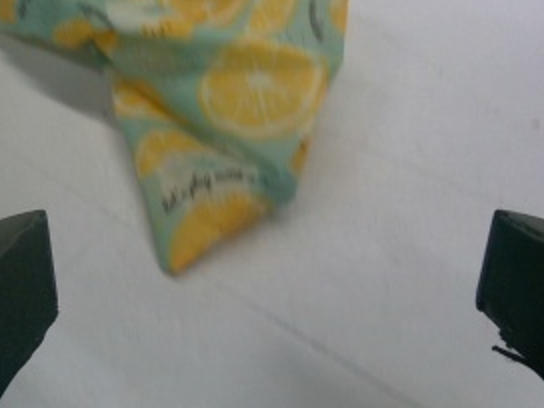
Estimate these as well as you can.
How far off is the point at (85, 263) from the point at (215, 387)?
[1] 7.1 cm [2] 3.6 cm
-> 1
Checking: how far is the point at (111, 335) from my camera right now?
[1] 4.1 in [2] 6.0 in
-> 2
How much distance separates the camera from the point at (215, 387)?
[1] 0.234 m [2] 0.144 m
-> 2
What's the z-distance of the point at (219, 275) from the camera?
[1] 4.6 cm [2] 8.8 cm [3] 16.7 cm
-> 3
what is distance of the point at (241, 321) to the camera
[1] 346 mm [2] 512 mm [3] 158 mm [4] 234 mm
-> 3
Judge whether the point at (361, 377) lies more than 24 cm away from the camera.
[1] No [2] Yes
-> 1
